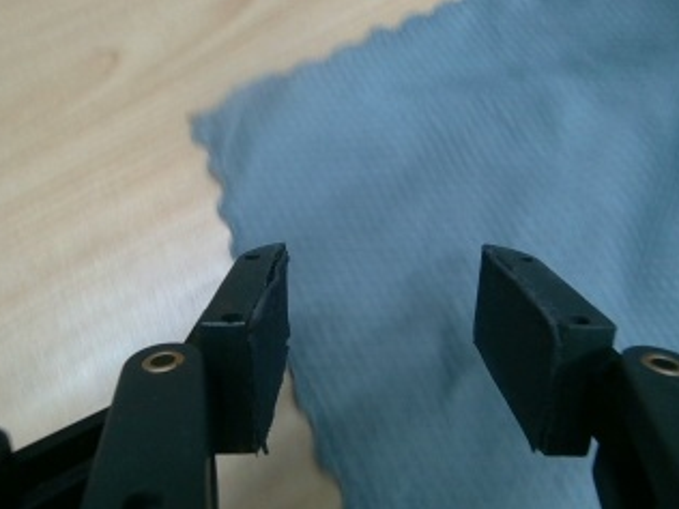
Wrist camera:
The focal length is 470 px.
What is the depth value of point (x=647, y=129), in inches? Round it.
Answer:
~6 in
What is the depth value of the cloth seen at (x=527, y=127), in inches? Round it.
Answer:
~6 in
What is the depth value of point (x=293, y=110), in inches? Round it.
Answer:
~6 in
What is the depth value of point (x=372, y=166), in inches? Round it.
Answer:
~5 in
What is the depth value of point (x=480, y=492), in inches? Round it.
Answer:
~4 in
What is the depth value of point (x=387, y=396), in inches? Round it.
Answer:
~4 in
